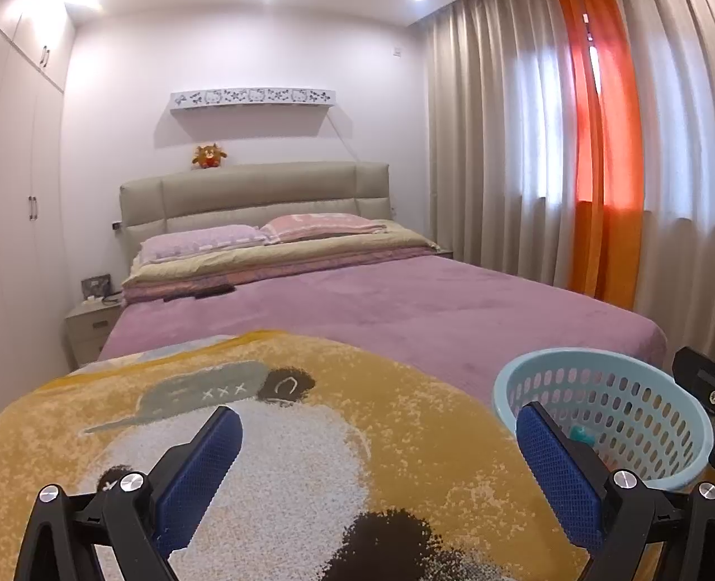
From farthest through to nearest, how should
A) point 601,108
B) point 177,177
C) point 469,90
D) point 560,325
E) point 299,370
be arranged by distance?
point 469,90
point 177,177
point 601,108
point 560,325
point 299,370

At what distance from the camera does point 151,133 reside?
185.0cm

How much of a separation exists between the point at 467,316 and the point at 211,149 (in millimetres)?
1957

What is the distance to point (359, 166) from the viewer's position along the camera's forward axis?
95.67 inches

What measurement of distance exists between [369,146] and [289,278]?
1520 millimetres

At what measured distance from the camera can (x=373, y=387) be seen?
0.985 feet

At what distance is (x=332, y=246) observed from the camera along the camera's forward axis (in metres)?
1.785

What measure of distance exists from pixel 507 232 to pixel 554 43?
133.2 cm

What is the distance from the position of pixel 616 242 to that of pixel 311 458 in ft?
6.254

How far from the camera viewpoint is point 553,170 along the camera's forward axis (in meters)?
1.702

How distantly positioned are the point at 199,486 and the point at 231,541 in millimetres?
122

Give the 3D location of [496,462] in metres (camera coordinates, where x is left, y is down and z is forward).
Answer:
(-0.094, 0.117, 0.200)

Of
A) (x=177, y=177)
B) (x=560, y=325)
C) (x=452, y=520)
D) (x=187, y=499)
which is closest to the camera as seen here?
(x=187, y=499)

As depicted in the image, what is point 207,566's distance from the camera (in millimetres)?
131

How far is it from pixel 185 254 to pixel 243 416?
1.512m

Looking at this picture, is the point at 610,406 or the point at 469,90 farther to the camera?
the point at 469,90

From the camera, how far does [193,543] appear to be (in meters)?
0.146

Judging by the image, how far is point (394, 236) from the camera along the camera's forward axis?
1980 mm

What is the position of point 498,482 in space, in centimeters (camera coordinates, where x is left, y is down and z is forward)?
(-9.0, 12.2, 18.2)

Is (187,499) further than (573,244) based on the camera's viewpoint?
No

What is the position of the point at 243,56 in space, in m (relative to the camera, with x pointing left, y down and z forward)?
(0.845, -1.695, 1.965)

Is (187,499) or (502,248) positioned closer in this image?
(187,499)

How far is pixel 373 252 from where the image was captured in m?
1.889
